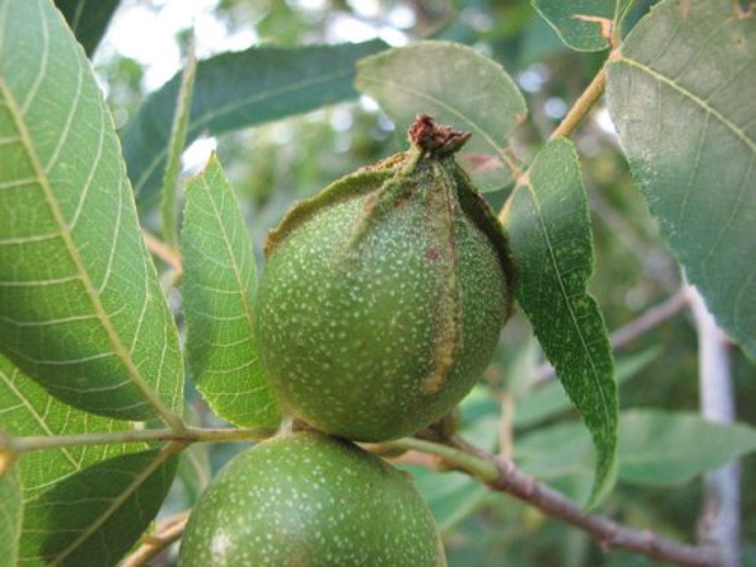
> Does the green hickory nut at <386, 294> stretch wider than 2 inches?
no
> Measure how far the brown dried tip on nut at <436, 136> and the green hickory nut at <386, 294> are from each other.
0.8 inches
